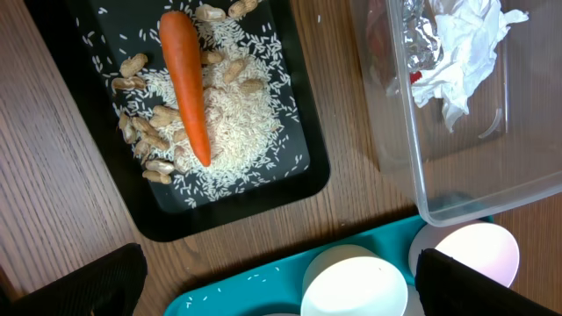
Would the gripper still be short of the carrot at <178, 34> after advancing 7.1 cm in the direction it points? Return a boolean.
True
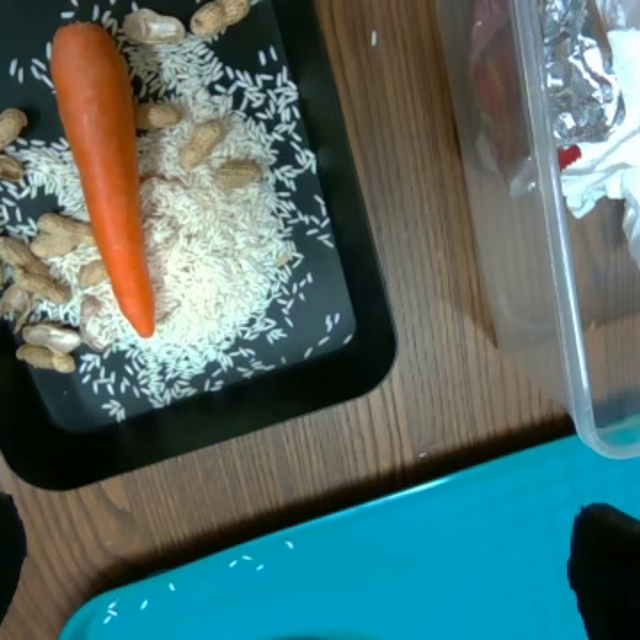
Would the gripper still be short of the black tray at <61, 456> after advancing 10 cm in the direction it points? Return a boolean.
True
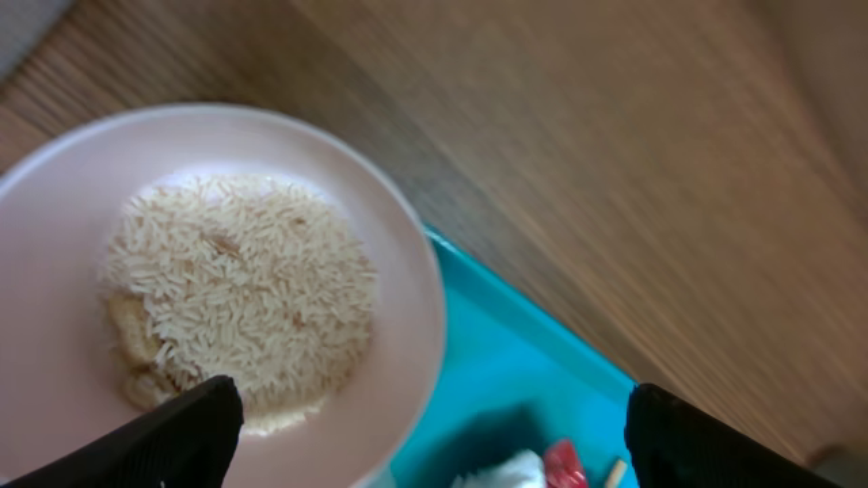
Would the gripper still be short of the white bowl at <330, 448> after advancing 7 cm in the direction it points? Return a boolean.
False
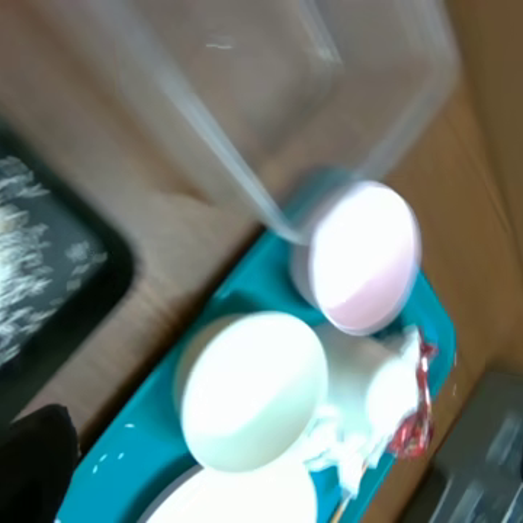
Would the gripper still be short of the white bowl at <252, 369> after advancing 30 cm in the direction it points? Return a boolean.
False
